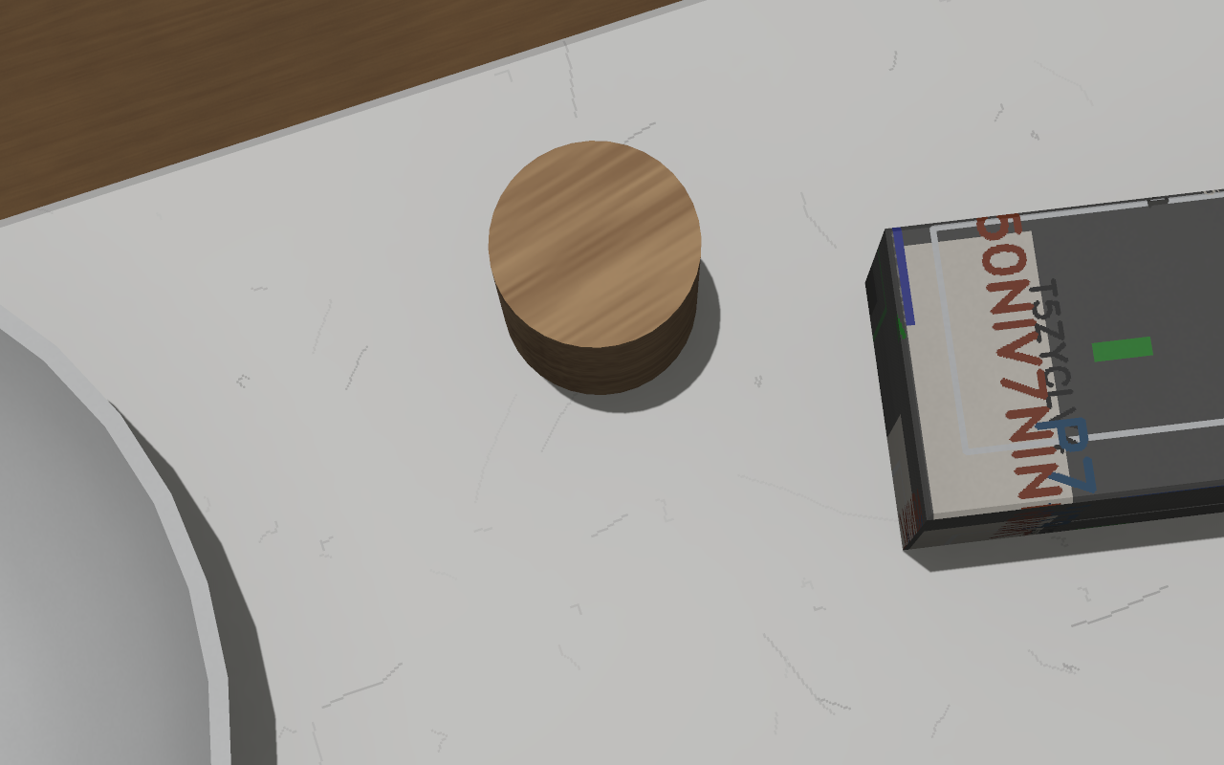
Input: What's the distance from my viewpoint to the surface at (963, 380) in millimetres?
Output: 371 millimetres
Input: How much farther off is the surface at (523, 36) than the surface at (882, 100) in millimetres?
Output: 719 millimetres
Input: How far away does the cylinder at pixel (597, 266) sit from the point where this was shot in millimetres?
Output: 374 millimetres
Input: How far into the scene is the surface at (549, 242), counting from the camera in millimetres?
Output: 375 millimetres
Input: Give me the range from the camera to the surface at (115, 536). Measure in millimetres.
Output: 384 millimetres
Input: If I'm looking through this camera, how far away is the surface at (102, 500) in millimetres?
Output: 383 millimetres
